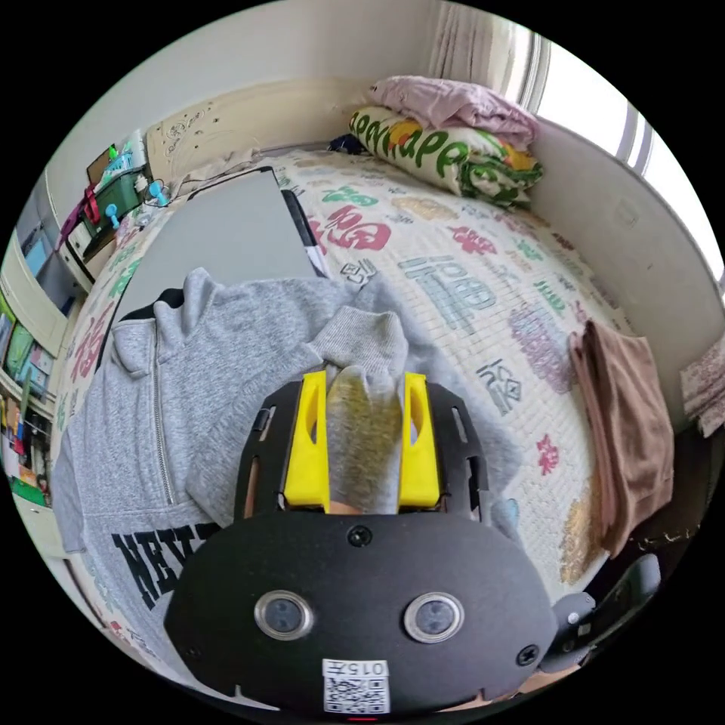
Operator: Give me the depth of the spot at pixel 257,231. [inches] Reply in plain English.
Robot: In camera coordinates, the spot at pixel 257,231 has a depth of 16.8 inches.
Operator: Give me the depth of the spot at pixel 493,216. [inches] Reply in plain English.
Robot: In camera coordinates, the spot at pixel 493,216 has a depth of 26.6 inches.
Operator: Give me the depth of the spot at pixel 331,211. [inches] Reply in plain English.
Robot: In camera coordinates, the spot at pixel 331,211 has a depth of 19.7 inches.
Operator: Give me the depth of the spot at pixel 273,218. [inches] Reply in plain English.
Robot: In camera coordinates, the spot at pixel 273,218 has a depth of 18.1 inches.
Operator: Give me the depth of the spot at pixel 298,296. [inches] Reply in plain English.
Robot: In camera coordinates, the spot at pixel 298,296 has a depth of 12.1 inches.
